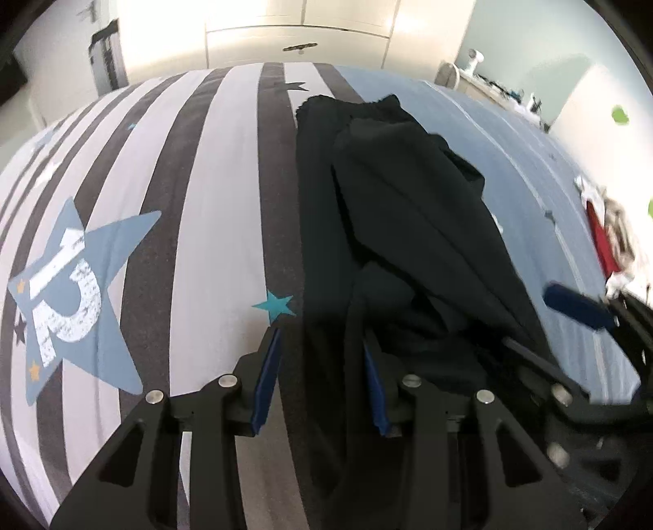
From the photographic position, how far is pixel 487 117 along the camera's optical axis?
1.055 feet

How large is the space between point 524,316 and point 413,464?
113mm

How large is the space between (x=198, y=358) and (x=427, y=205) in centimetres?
14.2

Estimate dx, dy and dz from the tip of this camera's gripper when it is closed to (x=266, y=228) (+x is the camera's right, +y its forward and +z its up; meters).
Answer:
(-0.033, 0.017, 0.057)

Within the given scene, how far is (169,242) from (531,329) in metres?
0.221

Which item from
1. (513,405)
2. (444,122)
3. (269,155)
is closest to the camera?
(513,405)

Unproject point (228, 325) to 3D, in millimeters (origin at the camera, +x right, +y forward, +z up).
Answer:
(-47, 118, -30)

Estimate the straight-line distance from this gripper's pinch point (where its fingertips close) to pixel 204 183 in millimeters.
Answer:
130

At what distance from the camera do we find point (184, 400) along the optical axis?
6.6 centimetres

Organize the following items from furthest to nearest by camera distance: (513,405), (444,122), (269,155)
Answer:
1. (444,122)
2. (269,155)
3. (513,405)

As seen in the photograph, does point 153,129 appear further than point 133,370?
Yes

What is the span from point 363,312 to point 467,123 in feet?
1.104

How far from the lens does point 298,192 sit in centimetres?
16.3

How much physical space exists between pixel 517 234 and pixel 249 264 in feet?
0.740

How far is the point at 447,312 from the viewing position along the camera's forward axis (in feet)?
0.379

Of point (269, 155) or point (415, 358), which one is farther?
point (269, 155)

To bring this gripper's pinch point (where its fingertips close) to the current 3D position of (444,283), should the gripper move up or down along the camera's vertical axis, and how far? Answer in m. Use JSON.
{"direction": "up", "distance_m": 0.026}

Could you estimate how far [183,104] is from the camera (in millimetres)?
233

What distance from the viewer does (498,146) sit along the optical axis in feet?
0.850

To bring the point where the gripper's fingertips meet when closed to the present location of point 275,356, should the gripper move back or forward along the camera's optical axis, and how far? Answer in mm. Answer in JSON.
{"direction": "back", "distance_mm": 35}

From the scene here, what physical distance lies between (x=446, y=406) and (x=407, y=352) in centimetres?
5.2

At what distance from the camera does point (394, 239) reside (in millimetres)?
126

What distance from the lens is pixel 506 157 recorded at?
24.9 centimetres

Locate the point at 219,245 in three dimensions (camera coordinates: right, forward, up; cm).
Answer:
(-6.0, 13.9, 1.2)

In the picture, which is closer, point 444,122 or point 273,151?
point 273,151

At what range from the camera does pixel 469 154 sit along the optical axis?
0.751 feet

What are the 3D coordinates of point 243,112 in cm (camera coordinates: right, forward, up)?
(-8.3, 22.0, 16.0)
